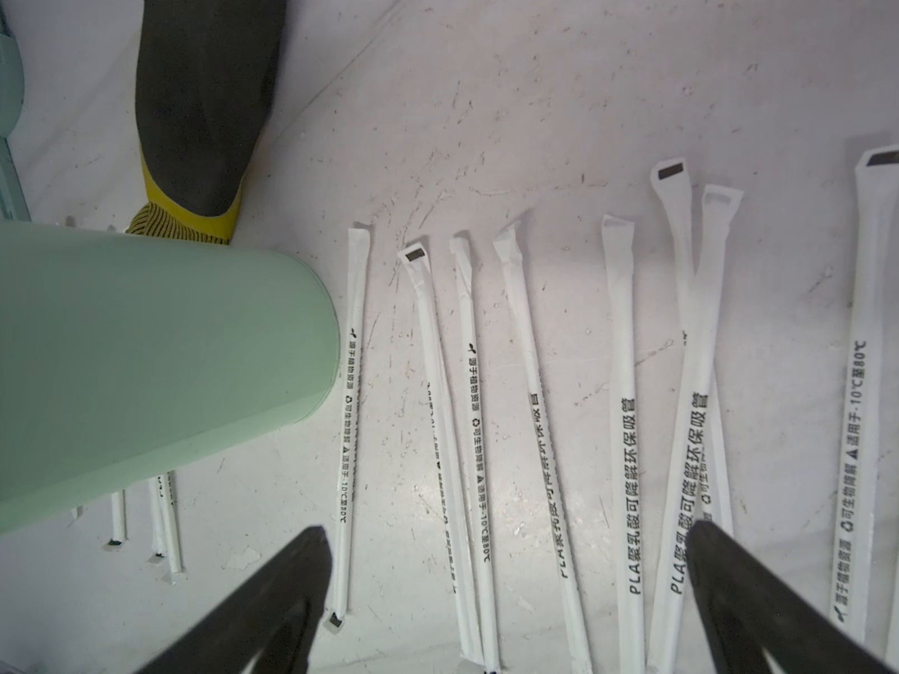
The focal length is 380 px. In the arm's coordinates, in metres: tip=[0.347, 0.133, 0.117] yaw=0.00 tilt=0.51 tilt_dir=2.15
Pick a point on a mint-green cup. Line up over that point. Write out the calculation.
Mint-green cup: at (153, 349)
Where the gripper would land: (566, 428)
Offset right in the picture ≈ -0.136 m
Offset up in the picture ≈ 0.042 m
Picture right, in the arm's axes = (cos(yaw), sin(yaw)) = (cos(0.00), sin(0.00)) = (1.000, 0.000)
Picture up, in the arm's axes = (-sin(yaw), cos(yaw)) = (0.000, 1.000)
Move = offset right × picture right + offset up × picture up = -0.136 × (1.000, 0.000) + 0.042 × (0.000, 1.000) = (-0.136, 0.042) m
New position = tip + move = (0.347, 0.133) + (-0.136, 0.042) = (0.211, 0.175) m
Distance to move = √((-0.136)² + 0.042²) = 0.142 m
Lined up already (within 0.02 m)? 0.142 ≥ 0.02, so no
